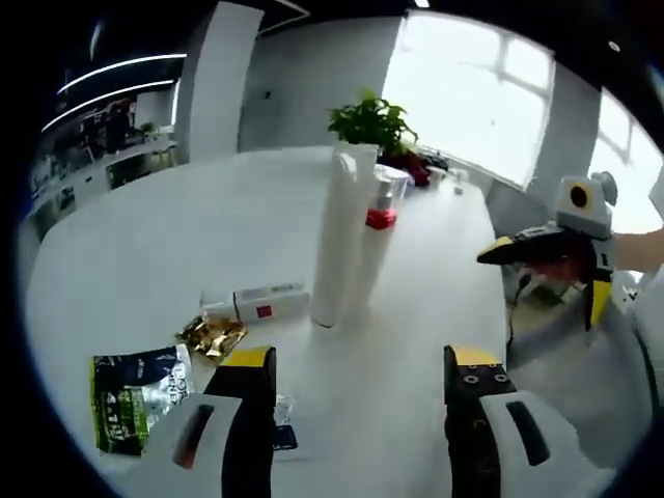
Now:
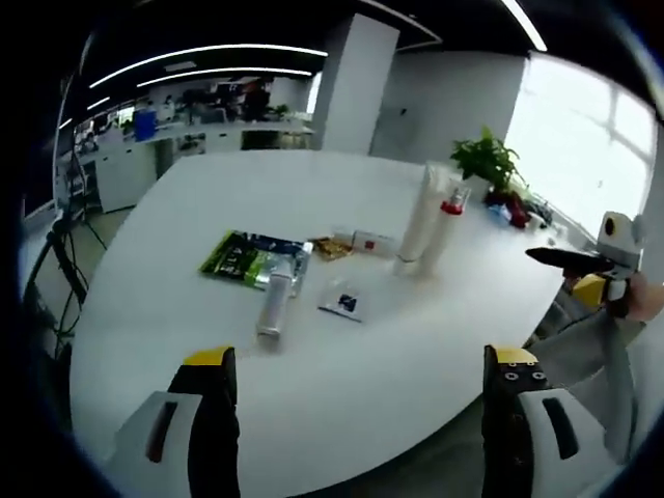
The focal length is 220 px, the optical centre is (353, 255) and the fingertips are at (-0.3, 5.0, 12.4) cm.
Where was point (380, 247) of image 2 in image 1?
[281, 307]
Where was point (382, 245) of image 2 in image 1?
[282, 303]
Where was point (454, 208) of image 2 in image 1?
[386, 216]
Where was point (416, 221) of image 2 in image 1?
[331, 253]
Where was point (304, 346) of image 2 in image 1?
out of view
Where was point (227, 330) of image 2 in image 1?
out of view
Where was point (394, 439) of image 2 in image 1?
out of view
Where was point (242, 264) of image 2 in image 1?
[125, 421]
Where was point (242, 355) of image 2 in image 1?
out of view
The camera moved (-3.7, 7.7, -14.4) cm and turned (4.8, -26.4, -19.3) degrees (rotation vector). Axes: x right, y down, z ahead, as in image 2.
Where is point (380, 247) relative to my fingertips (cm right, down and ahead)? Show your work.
Match in image 1: (281, 307)
Lens distortion: small
Without the rotation = (281, 307) rotated by (-4.8, 26.4, 19.3) degrees = (367, 314)
Disparity in y = 314 - 247 = 67 px
Pixels from centre = 314 - 255 = 59 px
Depth = (focal length · move down - pixels from centre · move ahead) / disparity = (220 · 7.7 - 59 · (-14.4)) / 67 = (1694 - (-849.6)) / 67 = 2543.6 / 67 = 38.0 cm
Right of the camera = (x - centre x) · depth / focal length = (380 - 353) · 38.0 / 220 = 4.7 cm
Down from the camera = (y - centre y) · depth / focal length = (247 - 255) · 38.0 / 220 = -1.4 cm
From the fingertips = (right, down, depth) - fingertips = (4.7, -1.4, 38.0) - (-0.3, 5.0, 12.4) = (5.0, -6.4, 25.6) cm
Would closing now pinch that exact spot? no
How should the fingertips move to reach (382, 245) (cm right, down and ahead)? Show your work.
Match in image 1: (282, 303)
Lens distortion: small
Without the rotation = (282, 303) rotated by (-4.8, 26.4, 19.3) degrees = (369, 311)
Disparity in y = 311 - 245 = 66 px
Pixels from centre = 311 - 255 = 56 px
Depth = (focal length · move down - pixels from centre · move ahead) / disparity = (220 · 7.7 - 56 · (-14.4)) / 66 = (1694 - (-806.4)) / 66 = 2500.4 / 66 = 37.9 cm
Right of the camera = (x - centre x) · depth / focal length = (382 - 353) · 37.9 / 220 = 5.0 cm
Down from the camera = (y - centre y) · depth / focal length = (245 - 255) · 37.9 / 220 = -1.7 cm
From the fingertips = (right, down, depth) - fingertips = (5.0, -1.7, 37.9) - (-0.3, 5.0, 12.4) = (5.3, -6.7, 25.5) cm
Would closing now pinch that exact spot? no
